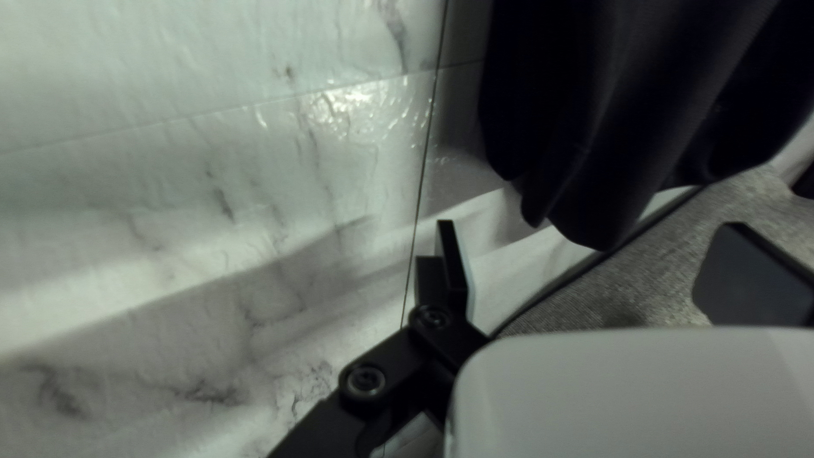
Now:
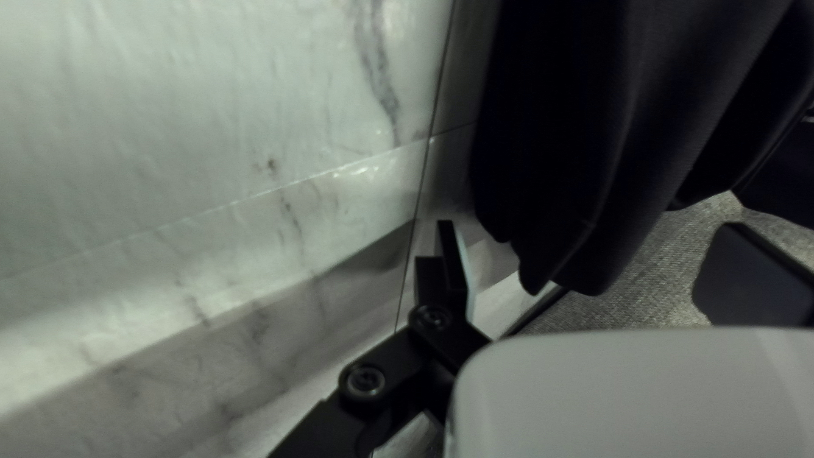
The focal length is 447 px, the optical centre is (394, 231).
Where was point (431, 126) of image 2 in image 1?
[439, 57]
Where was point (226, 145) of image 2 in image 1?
[249, 47]
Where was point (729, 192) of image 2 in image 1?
[776, 177]
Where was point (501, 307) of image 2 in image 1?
[520, 271]
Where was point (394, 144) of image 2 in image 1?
[402, 70]
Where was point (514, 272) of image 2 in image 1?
[533, 234]
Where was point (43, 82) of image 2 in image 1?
out of view
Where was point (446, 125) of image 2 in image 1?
[454, 58]
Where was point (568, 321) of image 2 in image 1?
[591, 293]
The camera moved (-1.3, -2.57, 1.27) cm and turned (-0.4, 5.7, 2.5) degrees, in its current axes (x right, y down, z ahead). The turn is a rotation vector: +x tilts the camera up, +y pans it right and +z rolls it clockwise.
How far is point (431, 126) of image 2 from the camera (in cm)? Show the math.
Same point in image 1: (439, 57)
Lens distortion: small
Without the rotation = (439, 57) rotated by (0.4, -5.7, -2.5) degrees = (387, 53)
Parallax in y = 53 - 126 = -73 px
Pixels from centre = 53 - 231 = -178 px
Depth = (focal length * move down - pixels from centre * move ahead) / parallax = (447 * (-2.57) - (-178) * 1.27) / (-73) = (-1148.79 - (-226.06)) / (-73) = -922.73 / (-73) = 12.6 cm
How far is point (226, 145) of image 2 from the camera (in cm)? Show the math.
Same point in image 1: (249, 47)
Lens distortion: small
Without the rotation = (249, 47) rotated by (0.4, -5.7, -2.5) degrees = (189, 44)
Parallax in y = 44 - 145 = -101 px
Pixels from centre = 44 - 231 = -187 px
Depth = (focal length * move down - pixels from centre * move ahead) / parallax = (447 * (-2.57) - (-187) * 1.27) / (-101) = (-1148.79 - (-237.49)) / (-101) = -911.3 / (-101) = 9.0 cm
